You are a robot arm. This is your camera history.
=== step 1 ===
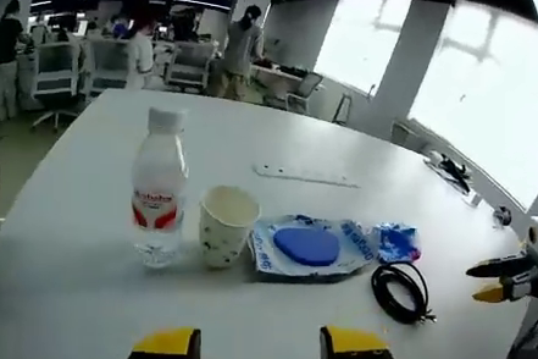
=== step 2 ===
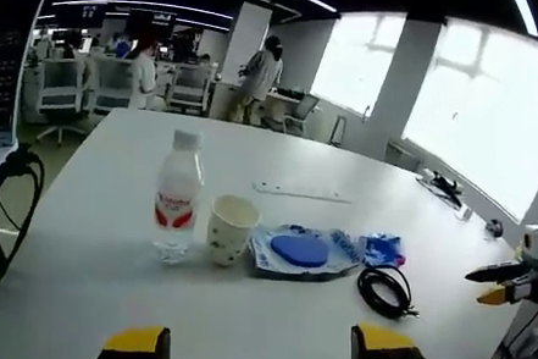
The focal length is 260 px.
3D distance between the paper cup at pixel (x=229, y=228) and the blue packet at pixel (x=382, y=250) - 36.4 cm
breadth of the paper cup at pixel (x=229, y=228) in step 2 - 5.3 cm
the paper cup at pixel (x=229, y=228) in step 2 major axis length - 10.1 cm
